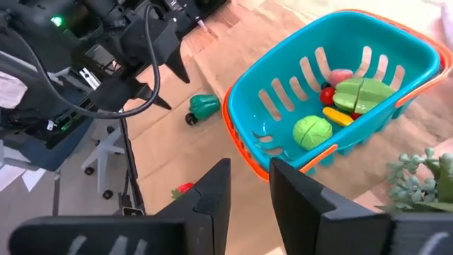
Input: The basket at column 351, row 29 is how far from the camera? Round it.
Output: 32 cm
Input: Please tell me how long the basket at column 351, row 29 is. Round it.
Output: 24 cm
